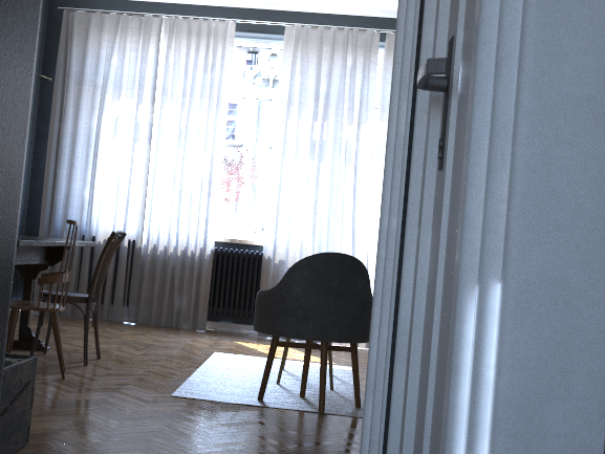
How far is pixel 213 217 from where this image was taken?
8.20 m

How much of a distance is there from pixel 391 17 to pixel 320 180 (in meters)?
1.63

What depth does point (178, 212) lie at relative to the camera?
8.18 meters

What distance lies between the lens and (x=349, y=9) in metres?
8.38

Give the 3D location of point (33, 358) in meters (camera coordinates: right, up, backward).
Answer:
(-0.99, -0.48, -3.35)

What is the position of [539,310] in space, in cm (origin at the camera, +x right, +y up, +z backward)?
(16, -6, -66)

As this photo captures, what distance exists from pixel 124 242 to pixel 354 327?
387 centimetres

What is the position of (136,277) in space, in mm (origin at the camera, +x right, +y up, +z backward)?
(-1472, -448, -8193)

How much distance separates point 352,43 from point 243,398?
4.23 metres

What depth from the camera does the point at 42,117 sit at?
844 centimetres

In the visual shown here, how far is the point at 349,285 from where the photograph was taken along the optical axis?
4758 millimetres

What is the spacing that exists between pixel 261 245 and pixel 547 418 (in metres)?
7.73

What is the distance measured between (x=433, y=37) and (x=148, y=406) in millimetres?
3188

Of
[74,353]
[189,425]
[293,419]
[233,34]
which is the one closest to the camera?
[189,425]

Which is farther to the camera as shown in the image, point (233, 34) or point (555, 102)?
point (233, 34)

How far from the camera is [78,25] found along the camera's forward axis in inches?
325

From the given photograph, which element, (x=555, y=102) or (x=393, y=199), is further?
(x=393, y=199)

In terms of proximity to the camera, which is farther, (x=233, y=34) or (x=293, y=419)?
(x=233, y=34)

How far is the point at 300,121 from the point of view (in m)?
8.17

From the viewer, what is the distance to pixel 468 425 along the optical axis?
683 millimetres

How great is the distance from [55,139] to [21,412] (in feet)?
17.5

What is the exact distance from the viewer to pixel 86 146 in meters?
8.23

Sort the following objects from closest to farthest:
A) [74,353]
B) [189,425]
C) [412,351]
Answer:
1. [412,351]
2. [189,425]
3. [74,353]
